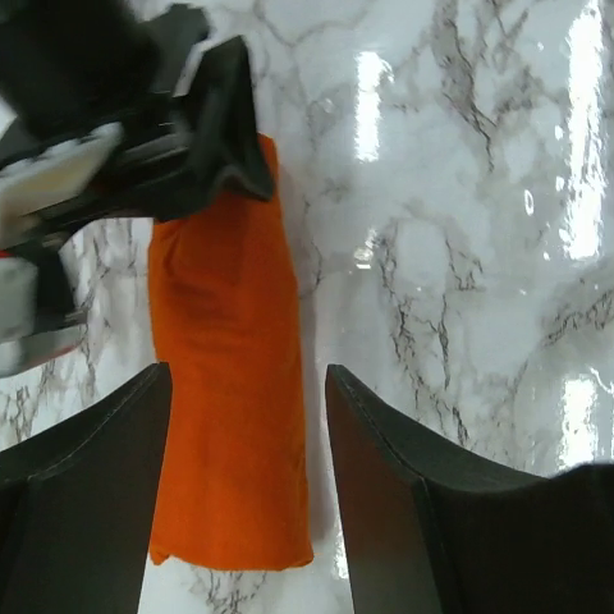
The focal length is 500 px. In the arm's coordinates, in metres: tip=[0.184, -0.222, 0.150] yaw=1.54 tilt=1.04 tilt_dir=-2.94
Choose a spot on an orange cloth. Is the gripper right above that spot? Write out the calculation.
Orange cloth: at (232, 498)
Spot straight below the gripper: (343, 375)
Offset right in the picture ≈ -0.036 m
Offset up in the picture ≈ -0.053 m
Picture right, in the arm's axes = (cos(yaw), sin(yaw)) = (cos(1.54), sin(1.54)) = (0.031, 1.000)
Picture up, in the arm's axes = (-sin(yaw), cos(yaw)) = (-1.000, 0.031)
Move = offset right * picture right + offset up * picture up = -0.036 * (0.031, 1.000) + (-0.053) * (-1.000, 0.031) = (0.052, -0.038) m
Goal = tip + move = (0.184, -0.222) + (0.052, -0.038) = (0.236, -0.260) m
Distance to move = sqrt(0.052^2 + (-0.038)^2) = 0.064 m
Lined up (within 0.02 m)? 0.064 >= 0.02, so no
